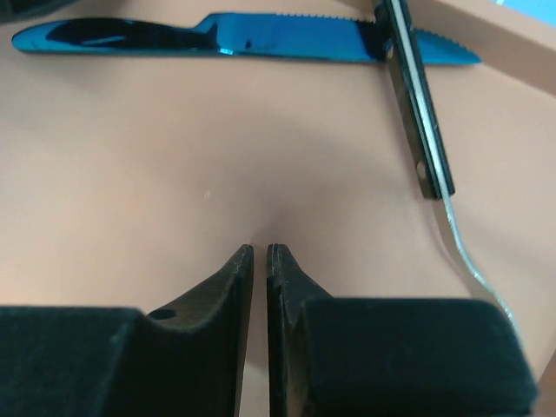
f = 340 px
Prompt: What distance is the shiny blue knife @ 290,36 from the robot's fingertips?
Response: 9.5cm

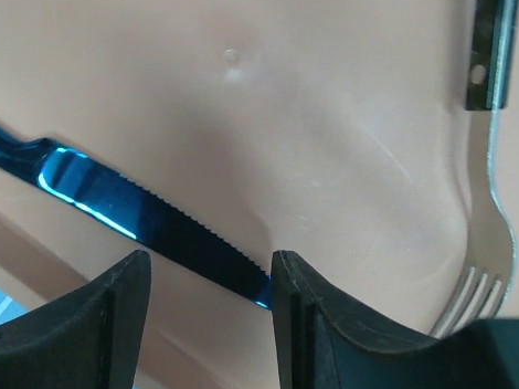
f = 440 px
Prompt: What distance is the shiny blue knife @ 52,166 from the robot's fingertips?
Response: 7.0cm

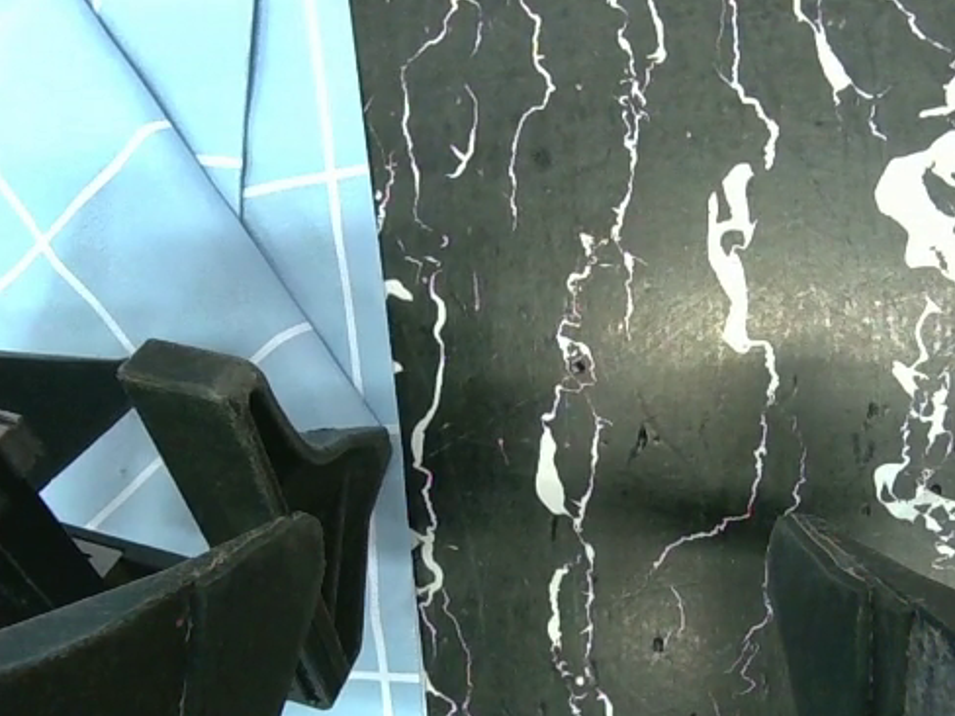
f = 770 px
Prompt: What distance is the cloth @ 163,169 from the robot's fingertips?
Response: 19.7cm

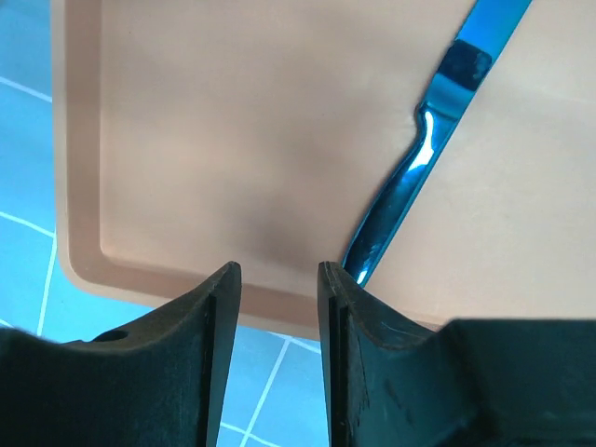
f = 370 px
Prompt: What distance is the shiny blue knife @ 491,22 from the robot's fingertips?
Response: 13.4cm

